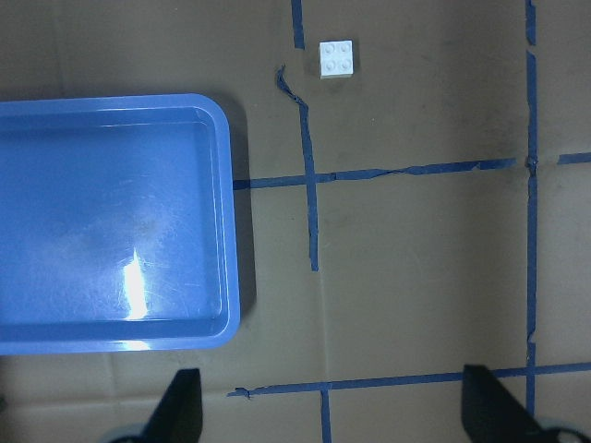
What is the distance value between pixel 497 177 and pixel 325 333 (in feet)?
0.834

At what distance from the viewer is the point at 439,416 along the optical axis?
50.3 cm

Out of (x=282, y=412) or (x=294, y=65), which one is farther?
(x=282, y=412)

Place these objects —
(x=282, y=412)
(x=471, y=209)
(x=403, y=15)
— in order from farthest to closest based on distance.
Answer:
(x=282, y=412) → (x=471, y=209) → (x=403, y=15)

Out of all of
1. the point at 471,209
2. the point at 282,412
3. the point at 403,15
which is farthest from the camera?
the point at 282,412

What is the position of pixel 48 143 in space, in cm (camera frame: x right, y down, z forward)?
(-26.5, -8.3, 45.6)

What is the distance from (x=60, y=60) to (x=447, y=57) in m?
0.402

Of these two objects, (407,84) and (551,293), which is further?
(551,293)

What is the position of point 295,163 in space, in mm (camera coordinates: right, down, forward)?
(-2, -62, 460)

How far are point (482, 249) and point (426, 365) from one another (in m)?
0.148

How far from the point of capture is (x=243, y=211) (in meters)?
0.467

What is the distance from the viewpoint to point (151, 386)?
499 millimetres

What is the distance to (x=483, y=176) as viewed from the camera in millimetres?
461

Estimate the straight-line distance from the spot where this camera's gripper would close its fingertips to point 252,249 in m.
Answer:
0.321

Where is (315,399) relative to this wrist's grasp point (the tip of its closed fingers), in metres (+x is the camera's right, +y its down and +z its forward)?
(0.009, 0.149, 0.340)

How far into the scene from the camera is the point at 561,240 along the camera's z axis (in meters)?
0.471

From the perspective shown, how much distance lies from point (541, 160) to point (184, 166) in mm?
382

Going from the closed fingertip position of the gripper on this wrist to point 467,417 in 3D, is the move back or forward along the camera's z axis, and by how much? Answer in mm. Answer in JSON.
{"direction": "back", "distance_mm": 20}

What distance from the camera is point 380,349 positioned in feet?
1.610

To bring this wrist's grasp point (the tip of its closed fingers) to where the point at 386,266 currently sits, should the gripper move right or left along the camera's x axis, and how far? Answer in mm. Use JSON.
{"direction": "right", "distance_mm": 87}

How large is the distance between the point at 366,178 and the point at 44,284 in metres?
0.376

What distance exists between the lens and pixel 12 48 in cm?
44.4

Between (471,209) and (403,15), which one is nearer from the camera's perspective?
(403,15)

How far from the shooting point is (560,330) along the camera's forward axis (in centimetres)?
48.7

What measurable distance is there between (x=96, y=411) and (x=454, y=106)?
1.745ft

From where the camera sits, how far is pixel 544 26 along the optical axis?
43.8 centimetres

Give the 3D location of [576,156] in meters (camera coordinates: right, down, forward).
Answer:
(0.298, -0.070, 0.457)
